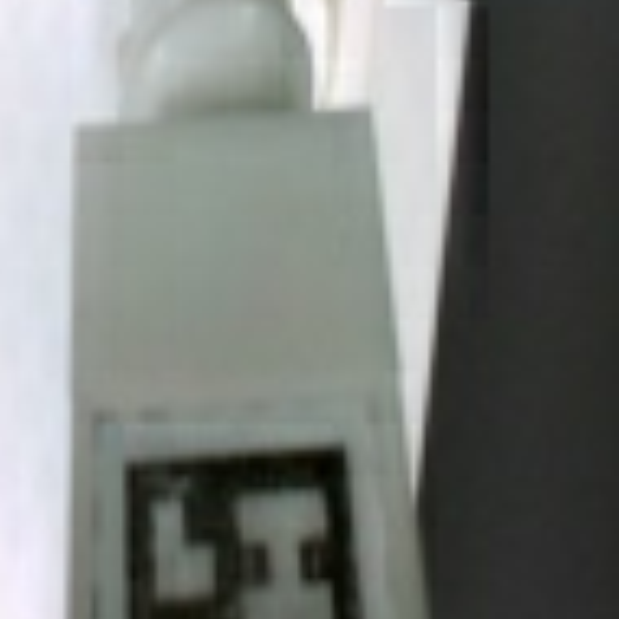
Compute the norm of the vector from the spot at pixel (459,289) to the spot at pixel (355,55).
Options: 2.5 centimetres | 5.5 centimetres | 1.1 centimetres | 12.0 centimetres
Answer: 5.5 centimetres
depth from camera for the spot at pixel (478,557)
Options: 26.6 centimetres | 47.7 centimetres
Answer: 26.6 centimetres
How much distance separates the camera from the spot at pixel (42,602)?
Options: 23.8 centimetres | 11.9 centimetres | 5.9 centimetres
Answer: 23.8 centimetres
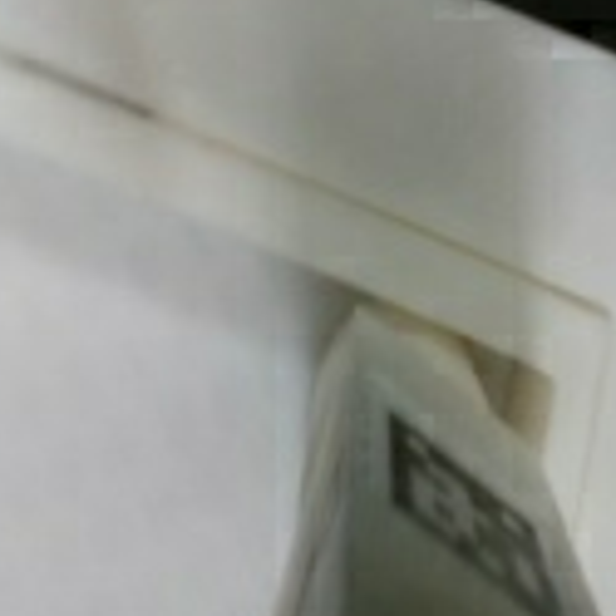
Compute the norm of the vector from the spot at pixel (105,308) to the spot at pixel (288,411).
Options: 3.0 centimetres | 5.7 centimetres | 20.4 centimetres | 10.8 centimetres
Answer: 3.0 centimetres
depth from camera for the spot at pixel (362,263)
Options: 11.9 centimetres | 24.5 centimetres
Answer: 11.9 centimetres
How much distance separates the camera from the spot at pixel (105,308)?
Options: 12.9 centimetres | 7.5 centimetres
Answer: 12.9 centimetres
